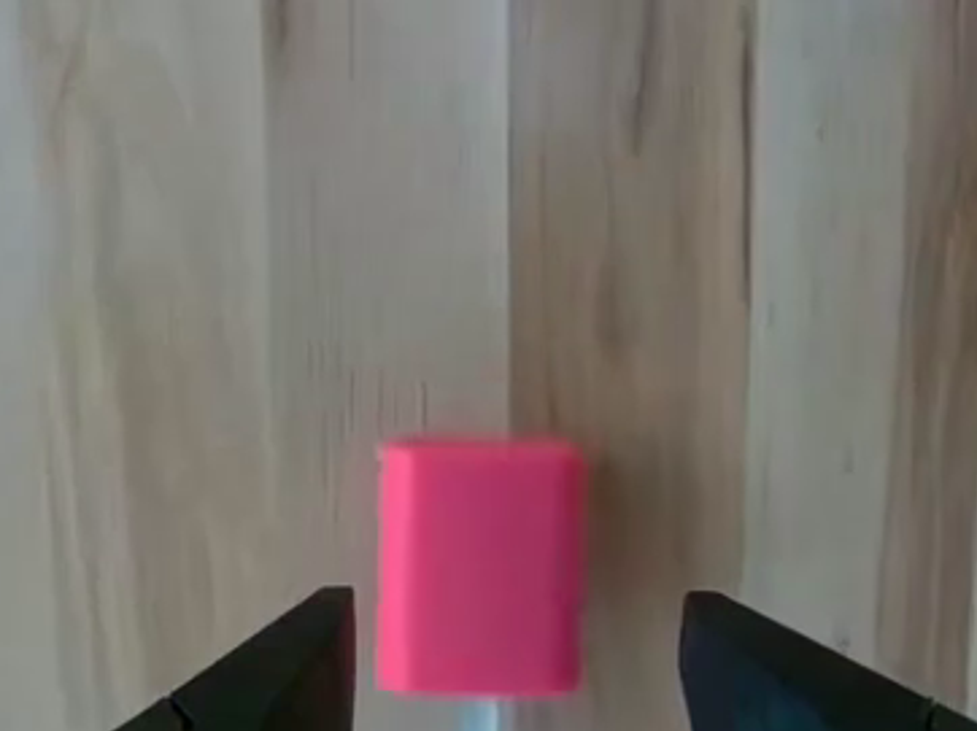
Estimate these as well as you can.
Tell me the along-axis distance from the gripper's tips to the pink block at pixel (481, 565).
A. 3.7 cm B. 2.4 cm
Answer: B. 2.4 cm
